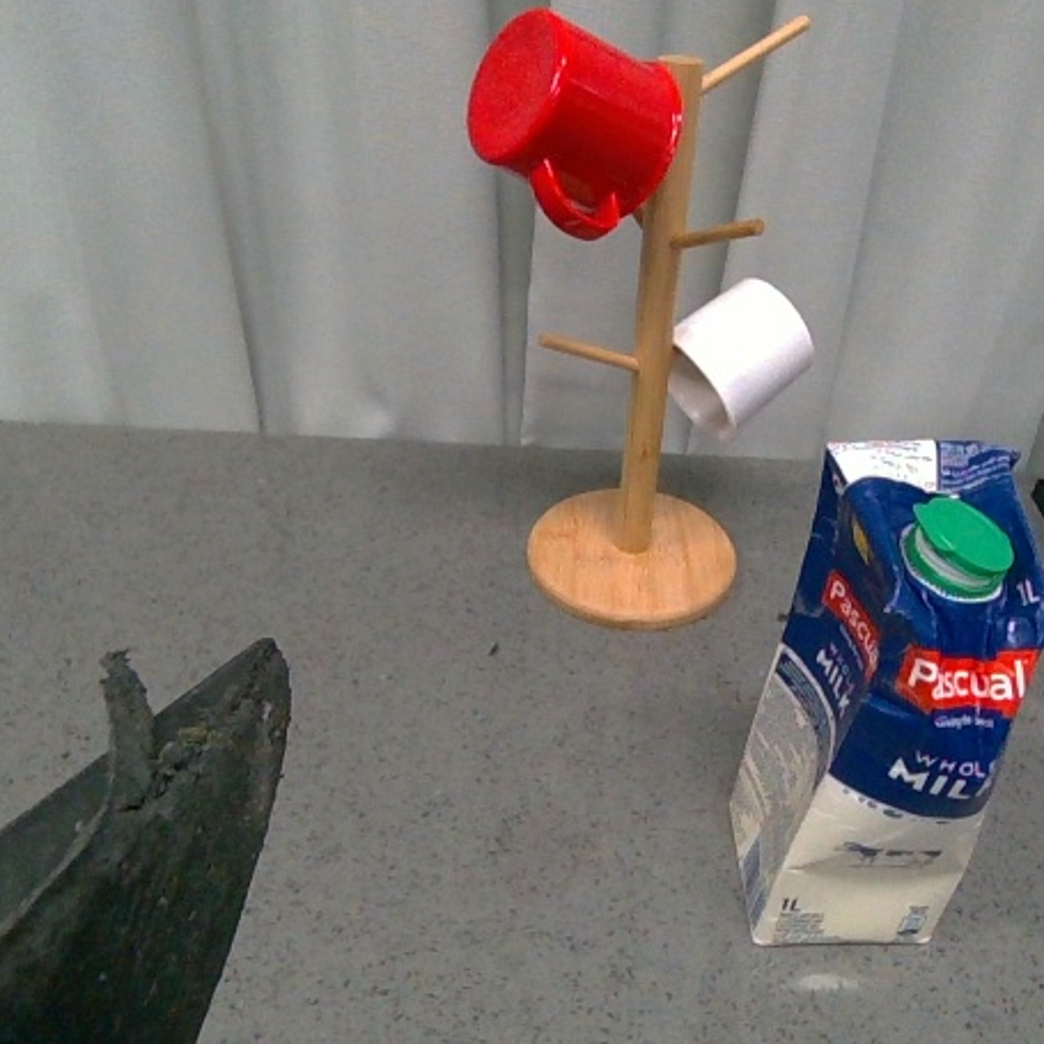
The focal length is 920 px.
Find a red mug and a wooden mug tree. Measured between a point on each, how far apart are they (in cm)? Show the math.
Red mug: at (577, 115), depth: about 37.4 cm
Wooden mug tree: at (629, 556), depth: about 57.1 cm
Gap in the image plane: about 19.3 cm
Depth gap = 57.1 - 37.4 = 19.7 cm
Total distance = sqrt(gap in the image plane^2 + depth gap^2) = sqrt(19.3^2 + 19.7^2) = 27.6 cm
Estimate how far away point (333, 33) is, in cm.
54.3
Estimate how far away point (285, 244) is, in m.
0.62
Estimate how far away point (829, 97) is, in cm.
54.8
